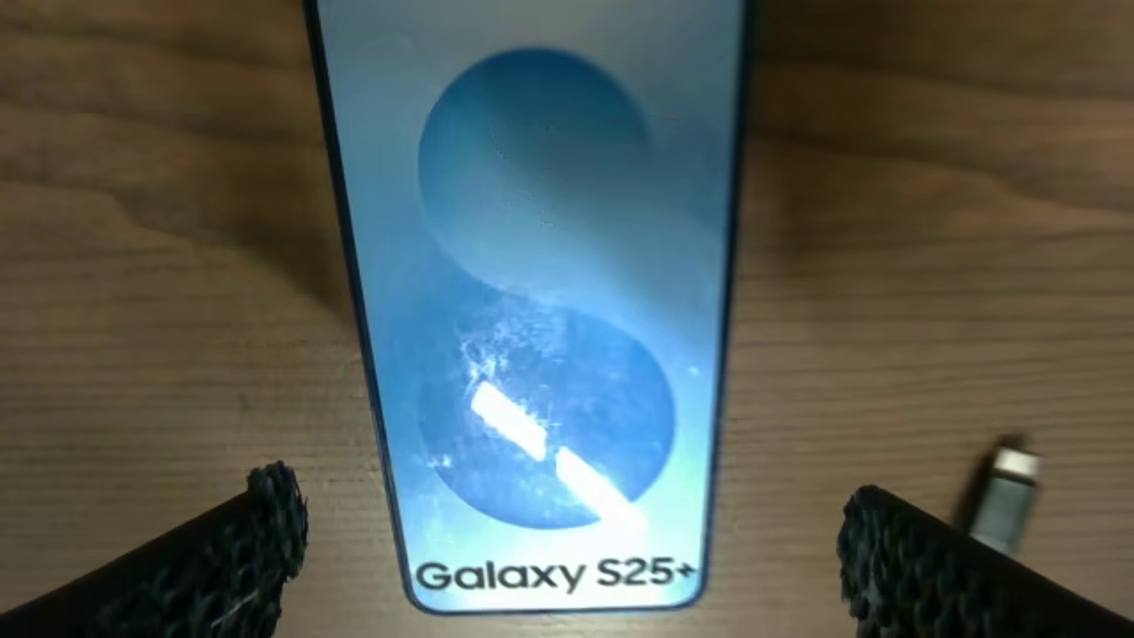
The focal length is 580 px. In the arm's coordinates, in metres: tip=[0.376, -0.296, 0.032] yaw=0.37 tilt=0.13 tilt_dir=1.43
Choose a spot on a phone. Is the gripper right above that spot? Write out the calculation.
Phone: at (559, 550)
Where the gripper would land: (557, 431)
Error right in the picture ≈ 0.000 m
Error up in the picture ≈ -0.033 m
Picture right, in the arm's axes = (cos(yaw), sin(yaw)) = (cos(0.37), sin(0.37)) = (0.932, 0.362)
Picture up, in the arm's axes = (-sin(yaw), cos(yaw)) = (-0.362, 0.932)
Move = error right × picture right + error up × picture up = 0.000 × (0.932, 0.362) + (-0.033) × (-0.362, 0.932) = (0.012, -0.031) m
New position = tip + move = (0.376, -0.296) + (0.012, -0.031) = (0.388, -0.327) m
Length of the move = √(0.012² + (-0.031)²) = 0.033 m
Lined up (within 0.02 m)? 0.033 ≥ 0.02, so no
